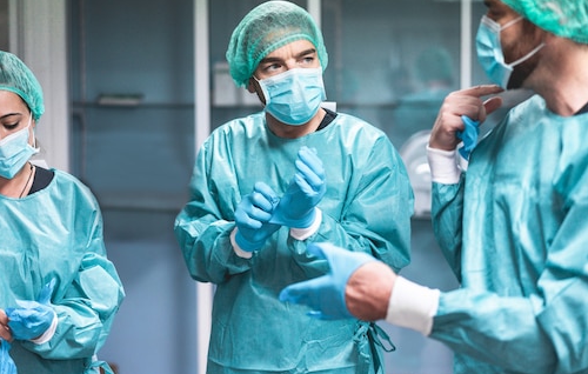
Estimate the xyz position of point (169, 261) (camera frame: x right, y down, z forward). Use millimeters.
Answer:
(-492, 296, 3577)

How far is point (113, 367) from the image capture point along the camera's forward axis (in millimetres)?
3591

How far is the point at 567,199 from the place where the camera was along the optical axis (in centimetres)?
135

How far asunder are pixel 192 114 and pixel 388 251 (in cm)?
175

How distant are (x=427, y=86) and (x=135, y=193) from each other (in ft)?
4.02

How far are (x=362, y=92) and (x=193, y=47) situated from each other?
677mm

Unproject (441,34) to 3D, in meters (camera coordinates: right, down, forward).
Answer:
(0.56, -0.58, 3.40)

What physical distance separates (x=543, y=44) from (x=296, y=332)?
81 cm

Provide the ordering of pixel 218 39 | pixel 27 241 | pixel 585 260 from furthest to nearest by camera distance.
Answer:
pixel 218 39
pixel 27 241
pixel 585 260

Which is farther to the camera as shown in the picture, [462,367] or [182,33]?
[182,33]

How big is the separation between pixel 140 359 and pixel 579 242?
265cm

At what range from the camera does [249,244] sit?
1800mm

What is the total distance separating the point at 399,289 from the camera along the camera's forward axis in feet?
4.33

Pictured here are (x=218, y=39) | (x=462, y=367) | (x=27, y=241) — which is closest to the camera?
(x=462, y=367)

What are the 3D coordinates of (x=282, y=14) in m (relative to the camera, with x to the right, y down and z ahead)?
(-0.02, -0.37, 1.92)

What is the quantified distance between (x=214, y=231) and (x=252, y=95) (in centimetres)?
157

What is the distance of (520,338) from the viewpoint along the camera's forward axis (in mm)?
1296

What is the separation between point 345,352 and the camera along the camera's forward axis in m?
1.90

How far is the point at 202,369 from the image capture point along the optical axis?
3.48 m

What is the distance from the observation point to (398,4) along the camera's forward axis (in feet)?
11.2

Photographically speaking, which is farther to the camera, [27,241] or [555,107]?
[27,241]

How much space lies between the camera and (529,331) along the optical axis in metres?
1.30

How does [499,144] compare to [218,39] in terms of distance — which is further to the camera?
[218,39]
